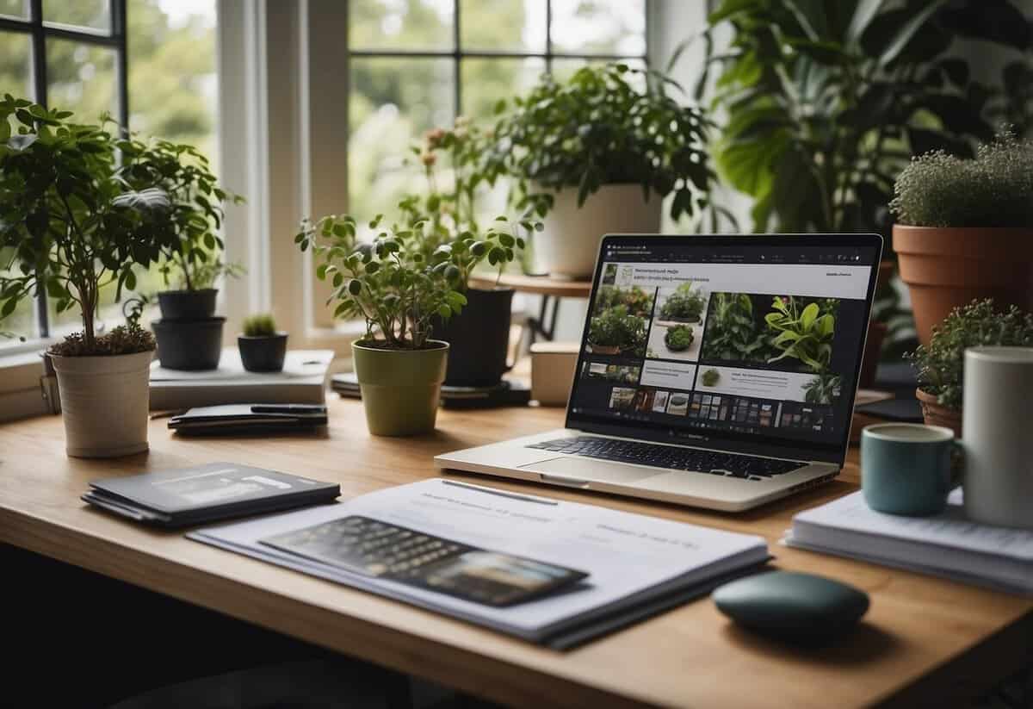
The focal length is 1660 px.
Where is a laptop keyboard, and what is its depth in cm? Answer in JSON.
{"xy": [671, 457], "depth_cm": 132.8}
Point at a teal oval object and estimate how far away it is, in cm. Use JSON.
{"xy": [792, 605], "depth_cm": 95.8}
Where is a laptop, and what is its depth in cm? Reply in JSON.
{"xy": [708, 370], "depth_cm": 137.1}
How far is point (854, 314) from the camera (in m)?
1.307
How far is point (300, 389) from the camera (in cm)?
157.8
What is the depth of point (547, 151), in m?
1.751
